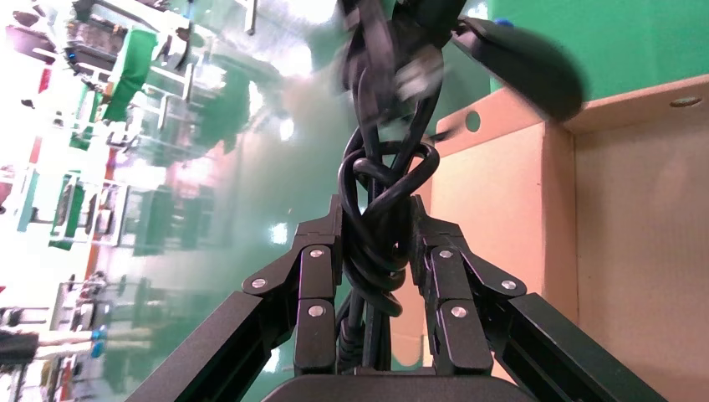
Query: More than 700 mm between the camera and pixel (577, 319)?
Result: No
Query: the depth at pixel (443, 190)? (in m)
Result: ~0.453 m
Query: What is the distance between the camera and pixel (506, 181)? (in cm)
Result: ~36.9 cm
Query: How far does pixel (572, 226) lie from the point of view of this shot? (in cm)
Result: ~34.0 cm
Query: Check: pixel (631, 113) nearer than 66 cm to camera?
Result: Yes
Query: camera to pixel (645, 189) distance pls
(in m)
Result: ~0.309 m
